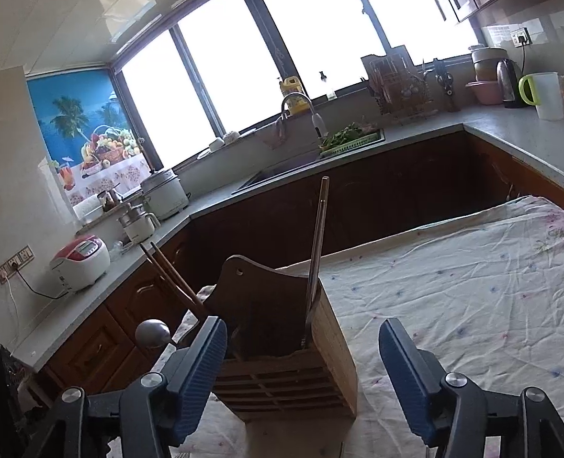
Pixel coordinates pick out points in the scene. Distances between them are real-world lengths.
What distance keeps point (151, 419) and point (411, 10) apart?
2.10m

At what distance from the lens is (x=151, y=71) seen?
6.589 feet

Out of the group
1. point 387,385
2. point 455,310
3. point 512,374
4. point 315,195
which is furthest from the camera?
point 315,195

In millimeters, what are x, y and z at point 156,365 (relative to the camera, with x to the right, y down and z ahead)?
(-247, 260, 492)

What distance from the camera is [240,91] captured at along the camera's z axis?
1.94m

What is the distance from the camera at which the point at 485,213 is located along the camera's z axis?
0.45 m

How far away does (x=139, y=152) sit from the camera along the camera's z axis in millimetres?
2198

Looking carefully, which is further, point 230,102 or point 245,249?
point 230,102

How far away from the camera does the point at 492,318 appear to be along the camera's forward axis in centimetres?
27.1

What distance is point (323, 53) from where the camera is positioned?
5.415 ft

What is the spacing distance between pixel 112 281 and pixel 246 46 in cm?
170.3

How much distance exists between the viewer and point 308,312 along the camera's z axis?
23.4 cm

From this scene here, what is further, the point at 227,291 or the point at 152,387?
the point at 227,291

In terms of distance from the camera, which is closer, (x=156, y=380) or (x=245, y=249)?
(x=156, y=380)

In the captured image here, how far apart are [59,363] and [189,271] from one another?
0.84 meters

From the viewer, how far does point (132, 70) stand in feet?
6.69

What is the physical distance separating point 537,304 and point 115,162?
2.39 m

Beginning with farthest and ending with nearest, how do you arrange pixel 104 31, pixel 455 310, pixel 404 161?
pixel 104 31 > pixel 404 161 > pixel 455 310

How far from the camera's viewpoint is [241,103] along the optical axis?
1.98 m

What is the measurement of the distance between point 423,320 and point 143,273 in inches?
46.67

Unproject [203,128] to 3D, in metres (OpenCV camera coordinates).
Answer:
(-0.607, -0.779, 2.130)

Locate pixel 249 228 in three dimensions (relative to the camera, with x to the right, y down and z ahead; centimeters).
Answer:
(-16.5, -0.3, 148.6)

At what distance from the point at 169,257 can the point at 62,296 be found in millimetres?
684
